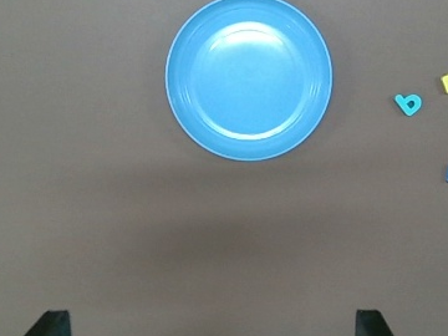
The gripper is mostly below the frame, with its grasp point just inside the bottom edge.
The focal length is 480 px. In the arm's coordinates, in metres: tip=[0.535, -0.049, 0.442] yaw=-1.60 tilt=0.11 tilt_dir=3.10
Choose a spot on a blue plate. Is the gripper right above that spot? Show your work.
Blue plate: pixel (248, 76)
Where the gripper would land: (237, 118)
Gap right in the picture ≈ 0.015 m
Gap up in the picture ≈ 0.050 m
Picture right, in the arm's axes = (cos(yaw), sin(yaw)) = (cos(-1.60), sin(-1.60)) = (-0.029, -1.000)
Picture up, in the arm's axes = (-sin(yaw), cos(yaw)) = (1.000, -0.029)
Move = gap right · picture right + gap up · picture up = 0.015 · (-0.029, -1.000) + 0.050 · (1.000, -0.029) = (0.050, -0.016) m
Target = tip + move = (0.535, -0.049) + (0.050, -0.016) = (0.585, -0.065) m
Length of the move = √(0.050² + (-0.016)²) = 0.052 m
Lined up (within 0.02 m)? 0.052 ≥ 0.02, so no
